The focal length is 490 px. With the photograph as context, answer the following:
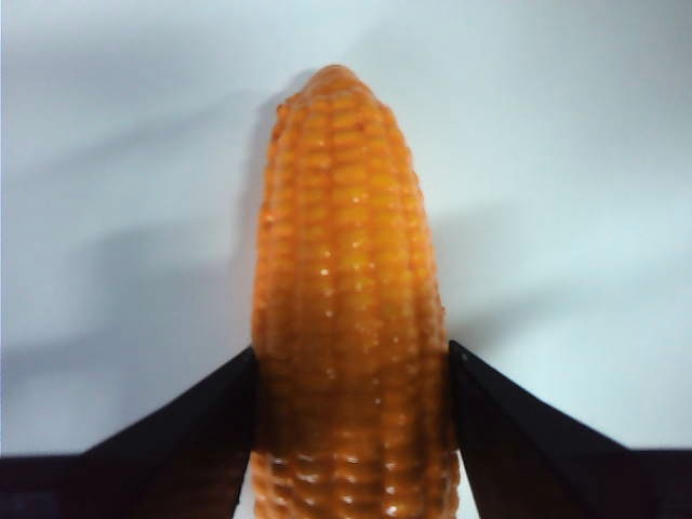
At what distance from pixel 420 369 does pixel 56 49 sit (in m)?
0.140

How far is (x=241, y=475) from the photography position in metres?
0.111

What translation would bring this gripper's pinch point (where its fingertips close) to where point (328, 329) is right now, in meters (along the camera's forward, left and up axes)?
(-0.026, 0.006, 0.012)

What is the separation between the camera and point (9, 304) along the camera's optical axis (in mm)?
143

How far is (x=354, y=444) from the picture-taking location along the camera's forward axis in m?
0.102

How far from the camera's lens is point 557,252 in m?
0.169

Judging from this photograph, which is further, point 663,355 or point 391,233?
point 663,355

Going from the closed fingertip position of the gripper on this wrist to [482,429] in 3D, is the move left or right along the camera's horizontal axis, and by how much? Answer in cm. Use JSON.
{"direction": "right", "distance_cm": 2.7}

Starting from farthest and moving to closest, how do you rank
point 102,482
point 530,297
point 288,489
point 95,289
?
point 530,297, point 95,289, point 288,489, point 102,482

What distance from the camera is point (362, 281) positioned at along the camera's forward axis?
10.8 centimetres

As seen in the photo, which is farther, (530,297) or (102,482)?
(530,297)

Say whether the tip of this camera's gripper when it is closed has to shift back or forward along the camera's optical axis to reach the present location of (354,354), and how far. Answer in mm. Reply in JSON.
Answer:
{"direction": "back", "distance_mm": 28}

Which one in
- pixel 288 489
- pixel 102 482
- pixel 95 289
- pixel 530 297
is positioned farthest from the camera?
pixel 530 297

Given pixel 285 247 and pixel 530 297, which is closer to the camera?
pixel 285 247

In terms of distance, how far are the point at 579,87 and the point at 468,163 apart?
4.7cm

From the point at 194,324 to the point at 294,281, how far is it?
0.056m

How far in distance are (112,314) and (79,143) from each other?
5.2cm

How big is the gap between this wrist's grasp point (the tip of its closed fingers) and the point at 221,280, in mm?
50

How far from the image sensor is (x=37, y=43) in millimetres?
146

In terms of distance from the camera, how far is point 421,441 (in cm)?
10.5

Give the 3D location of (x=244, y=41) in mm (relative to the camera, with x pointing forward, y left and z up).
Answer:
(156, 34, 69)

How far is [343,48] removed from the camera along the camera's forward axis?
15.9 centimetres

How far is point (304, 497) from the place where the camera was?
0.104 meters

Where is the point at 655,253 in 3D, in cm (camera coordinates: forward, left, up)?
(17.4, -10.6, 0.2)

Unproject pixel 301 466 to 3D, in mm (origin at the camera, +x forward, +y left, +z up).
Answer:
(105, 11, -44)

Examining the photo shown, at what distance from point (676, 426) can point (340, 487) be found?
0.140 m

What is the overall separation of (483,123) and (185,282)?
0.110m
